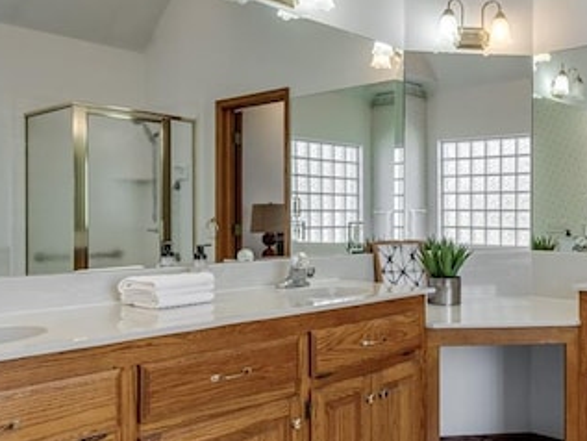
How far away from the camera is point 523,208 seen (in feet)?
10.5

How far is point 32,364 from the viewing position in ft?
4.76

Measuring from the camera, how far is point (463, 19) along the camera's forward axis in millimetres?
3172

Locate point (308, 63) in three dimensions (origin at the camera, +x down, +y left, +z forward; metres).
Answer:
(-0.70, -0.07, 2.81)

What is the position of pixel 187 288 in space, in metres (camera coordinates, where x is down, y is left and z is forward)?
(0.21, 0.33, 2.04)

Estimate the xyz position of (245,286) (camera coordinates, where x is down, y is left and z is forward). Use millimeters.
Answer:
(265, 186, 2587)

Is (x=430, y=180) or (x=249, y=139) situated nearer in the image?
(x=249, y=139)

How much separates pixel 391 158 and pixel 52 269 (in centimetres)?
171

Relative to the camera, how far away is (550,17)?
313 centimetres

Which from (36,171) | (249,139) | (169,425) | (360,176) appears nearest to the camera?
(169,425)

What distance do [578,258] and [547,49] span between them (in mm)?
1090

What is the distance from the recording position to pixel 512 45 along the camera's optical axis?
317 centimetres

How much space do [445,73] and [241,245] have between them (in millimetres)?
1444

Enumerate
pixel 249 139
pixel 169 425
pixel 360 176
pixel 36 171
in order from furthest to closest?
1. pixel 360 176
2. pixel 249 139
3. pixel 36 171
4. pixel 169 425

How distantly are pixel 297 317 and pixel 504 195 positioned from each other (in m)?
1.67

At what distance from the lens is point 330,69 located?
9.52ft

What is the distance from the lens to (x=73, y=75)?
2.13 meters

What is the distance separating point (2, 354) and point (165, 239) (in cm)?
98

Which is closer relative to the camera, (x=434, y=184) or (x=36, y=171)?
(x=36, y=171)

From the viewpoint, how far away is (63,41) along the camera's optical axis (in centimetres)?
212

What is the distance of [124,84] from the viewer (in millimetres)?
2234

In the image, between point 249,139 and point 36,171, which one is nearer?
point 36,171

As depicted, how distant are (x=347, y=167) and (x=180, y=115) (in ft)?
3.06
